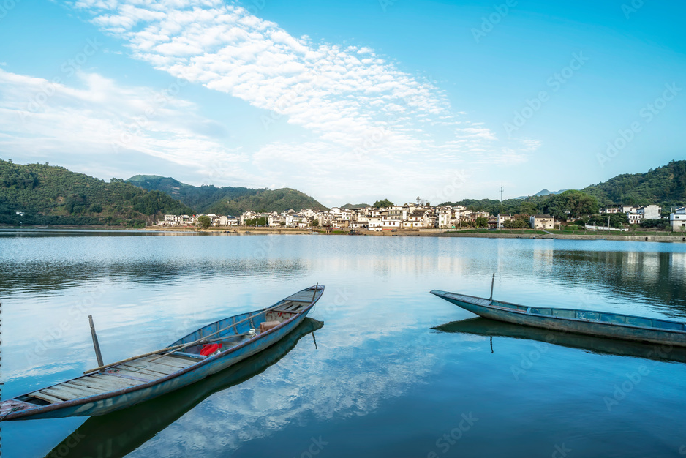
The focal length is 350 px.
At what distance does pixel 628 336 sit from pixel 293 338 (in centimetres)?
1096

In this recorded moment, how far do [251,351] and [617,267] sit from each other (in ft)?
114

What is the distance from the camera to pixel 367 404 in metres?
7.45

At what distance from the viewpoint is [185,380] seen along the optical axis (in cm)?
756

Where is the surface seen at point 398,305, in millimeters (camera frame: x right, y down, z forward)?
(2644, 3638, 16506)

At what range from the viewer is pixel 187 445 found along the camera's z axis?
6205mm

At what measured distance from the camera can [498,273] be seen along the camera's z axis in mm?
26435

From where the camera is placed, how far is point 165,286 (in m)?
20.2

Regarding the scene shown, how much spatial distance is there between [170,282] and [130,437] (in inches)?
643

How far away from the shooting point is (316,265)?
30.8 m

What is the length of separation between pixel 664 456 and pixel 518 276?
2095cm

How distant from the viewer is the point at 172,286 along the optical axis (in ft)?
66.4

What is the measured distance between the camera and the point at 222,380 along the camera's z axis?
338 inches

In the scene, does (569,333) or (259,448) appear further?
(569,333)

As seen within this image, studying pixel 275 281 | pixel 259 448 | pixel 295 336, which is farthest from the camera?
pixel 275 281

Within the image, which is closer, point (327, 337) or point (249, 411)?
point (249, 411)

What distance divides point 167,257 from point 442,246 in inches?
1559

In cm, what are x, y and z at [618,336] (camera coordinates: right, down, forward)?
(903, 353, 1141)

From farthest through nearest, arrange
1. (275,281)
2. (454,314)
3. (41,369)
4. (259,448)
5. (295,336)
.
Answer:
(275,281) > (454,314) > (295,336) > (41,369) > (259,448)

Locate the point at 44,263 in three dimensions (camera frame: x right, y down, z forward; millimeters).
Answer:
(-24025, 2863, 28478)

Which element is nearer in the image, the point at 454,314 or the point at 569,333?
the point at 569,333

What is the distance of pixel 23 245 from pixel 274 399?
52.4 m

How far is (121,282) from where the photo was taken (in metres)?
21.5
